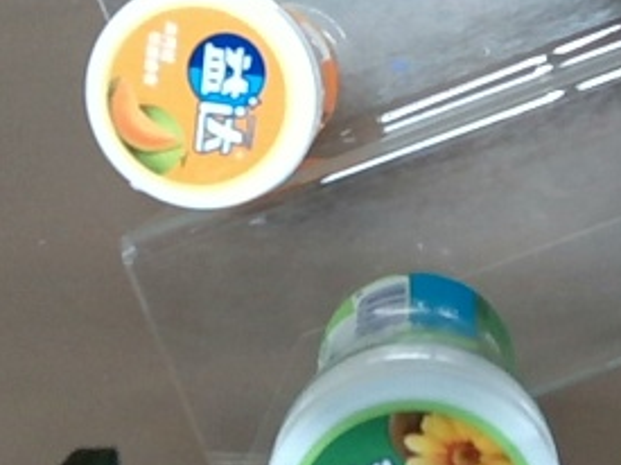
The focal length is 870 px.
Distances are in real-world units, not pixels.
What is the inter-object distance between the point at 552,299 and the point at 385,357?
8.6 centimetres

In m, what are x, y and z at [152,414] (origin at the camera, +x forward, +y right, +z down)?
(0.412, -0.069, 0.080)

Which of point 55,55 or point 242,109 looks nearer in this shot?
point 242,109

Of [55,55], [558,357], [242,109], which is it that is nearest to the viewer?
[242,109]

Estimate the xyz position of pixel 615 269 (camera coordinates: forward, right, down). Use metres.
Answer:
(0.226, 0.082, 0.010)

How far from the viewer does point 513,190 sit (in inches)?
8.88

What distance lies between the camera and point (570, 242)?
226mm

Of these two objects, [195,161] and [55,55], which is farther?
[55,55]

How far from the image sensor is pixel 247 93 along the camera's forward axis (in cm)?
20.6

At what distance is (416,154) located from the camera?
8.94 inches

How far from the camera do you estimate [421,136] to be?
226mm

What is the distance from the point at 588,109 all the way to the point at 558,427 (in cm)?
21.3

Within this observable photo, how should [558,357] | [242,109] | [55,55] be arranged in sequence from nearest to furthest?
[242,109]
[558,357]
[55,55]

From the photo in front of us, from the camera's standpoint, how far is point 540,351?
0.768 feet

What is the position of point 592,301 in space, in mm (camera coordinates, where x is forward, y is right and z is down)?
(229, 76, 19)

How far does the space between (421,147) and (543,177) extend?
0.109ft

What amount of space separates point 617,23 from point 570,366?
0.451 feet

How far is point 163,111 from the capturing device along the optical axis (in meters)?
0.209

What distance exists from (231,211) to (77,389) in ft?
0.694

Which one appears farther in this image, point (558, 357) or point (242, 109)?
point (558, 357)

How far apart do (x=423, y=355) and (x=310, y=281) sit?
3.17 inches

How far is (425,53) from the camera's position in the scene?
1.070ft

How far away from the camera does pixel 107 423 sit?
1.363 feet
